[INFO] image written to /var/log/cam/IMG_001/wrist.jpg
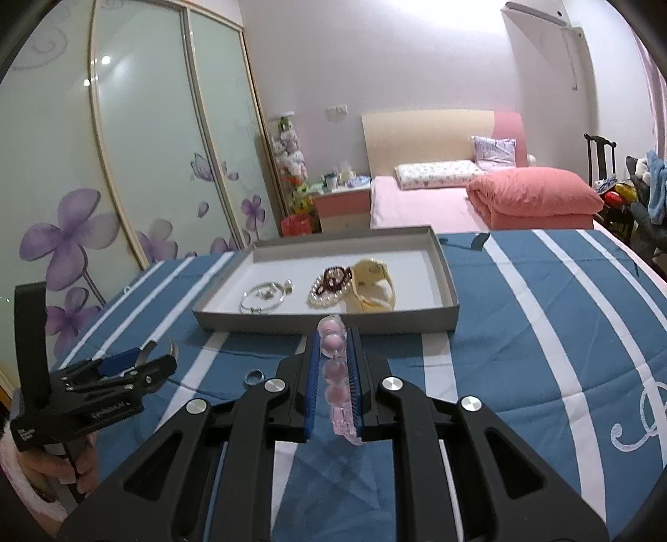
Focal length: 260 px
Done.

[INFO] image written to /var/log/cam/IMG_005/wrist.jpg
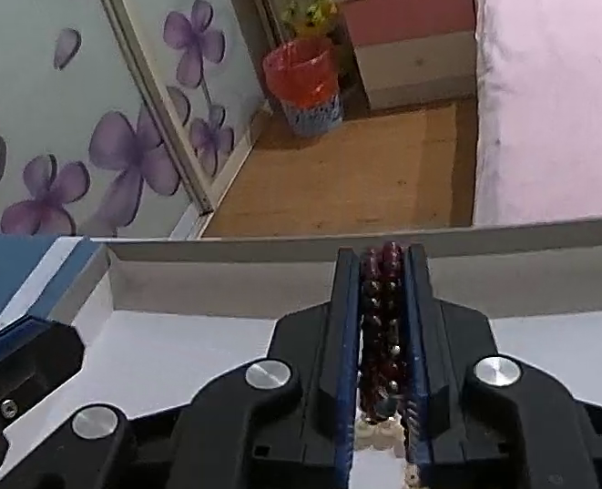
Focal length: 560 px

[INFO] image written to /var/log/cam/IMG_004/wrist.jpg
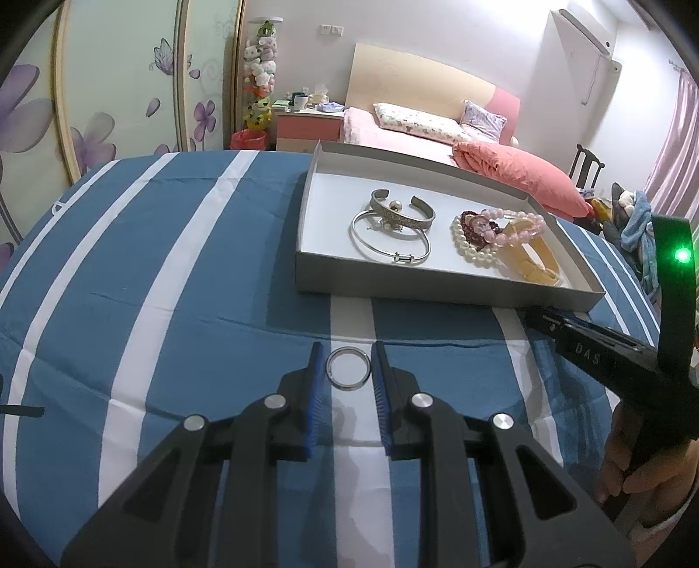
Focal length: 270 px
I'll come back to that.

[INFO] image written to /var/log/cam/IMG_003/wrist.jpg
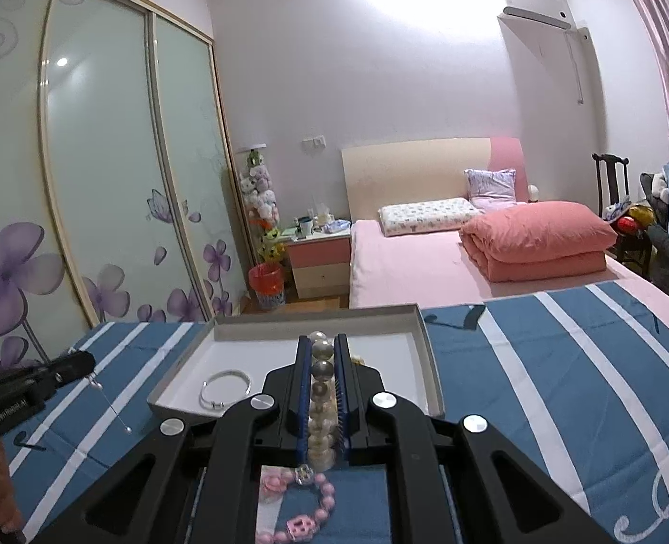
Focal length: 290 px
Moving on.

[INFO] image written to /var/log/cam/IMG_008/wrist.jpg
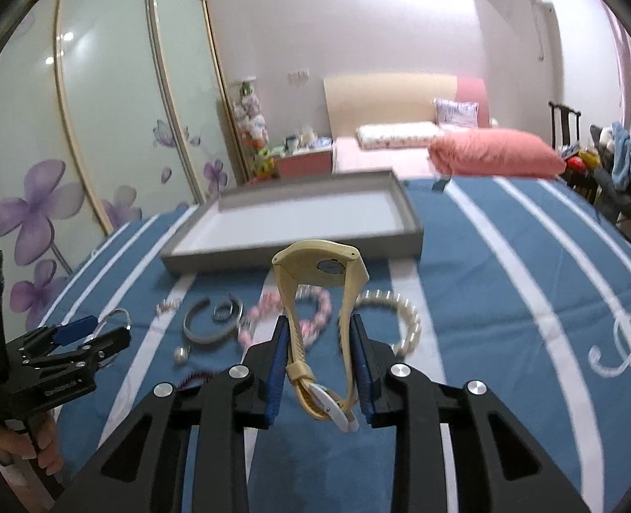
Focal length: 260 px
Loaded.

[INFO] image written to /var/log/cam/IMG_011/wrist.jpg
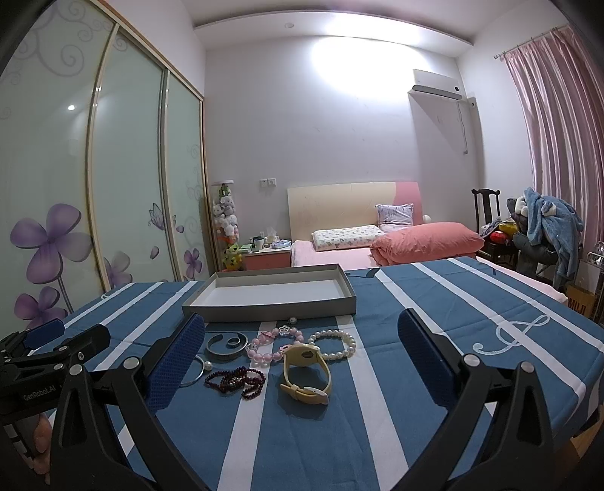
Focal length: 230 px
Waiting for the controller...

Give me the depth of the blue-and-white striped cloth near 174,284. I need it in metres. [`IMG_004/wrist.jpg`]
0.16
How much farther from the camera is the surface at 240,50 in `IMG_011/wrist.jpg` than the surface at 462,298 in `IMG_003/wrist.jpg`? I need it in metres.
1.04
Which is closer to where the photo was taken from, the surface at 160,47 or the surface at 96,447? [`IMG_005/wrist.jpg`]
surface at 96,447
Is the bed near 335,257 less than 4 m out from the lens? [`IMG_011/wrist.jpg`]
yep
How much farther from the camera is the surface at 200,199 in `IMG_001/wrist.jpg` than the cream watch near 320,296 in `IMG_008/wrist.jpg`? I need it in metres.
1.12
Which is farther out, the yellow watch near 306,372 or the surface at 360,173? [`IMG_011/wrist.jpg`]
surface at 360,173
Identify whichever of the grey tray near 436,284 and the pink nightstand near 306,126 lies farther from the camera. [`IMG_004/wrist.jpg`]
pink nightstand
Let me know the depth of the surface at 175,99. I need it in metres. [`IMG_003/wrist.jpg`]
1.41
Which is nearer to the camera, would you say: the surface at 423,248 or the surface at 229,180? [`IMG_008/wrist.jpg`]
surface at 423,248
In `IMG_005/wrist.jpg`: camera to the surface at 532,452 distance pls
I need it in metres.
0.06
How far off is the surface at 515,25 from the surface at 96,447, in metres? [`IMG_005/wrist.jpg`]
1.32
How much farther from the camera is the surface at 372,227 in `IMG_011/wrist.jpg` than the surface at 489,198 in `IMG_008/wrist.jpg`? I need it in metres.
1.90
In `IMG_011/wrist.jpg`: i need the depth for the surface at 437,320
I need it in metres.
0.33
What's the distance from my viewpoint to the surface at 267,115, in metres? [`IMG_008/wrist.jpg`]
2.03
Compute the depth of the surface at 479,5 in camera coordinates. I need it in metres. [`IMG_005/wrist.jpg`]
1.39
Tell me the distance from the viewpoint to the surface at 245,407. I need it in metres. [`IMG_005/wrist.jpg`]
0.07
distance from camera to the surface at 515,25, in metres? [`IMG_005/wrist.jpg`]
1.16
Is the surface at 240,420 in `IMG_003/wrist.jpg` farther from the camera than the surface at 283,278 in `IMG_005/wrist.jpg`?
nope
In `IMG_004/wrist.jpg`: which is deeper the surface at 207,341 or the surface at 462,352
surface at 462,352
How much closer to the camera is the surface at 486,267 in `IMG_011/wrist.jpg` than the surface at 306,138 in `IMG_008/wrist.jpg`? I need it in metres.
1.50
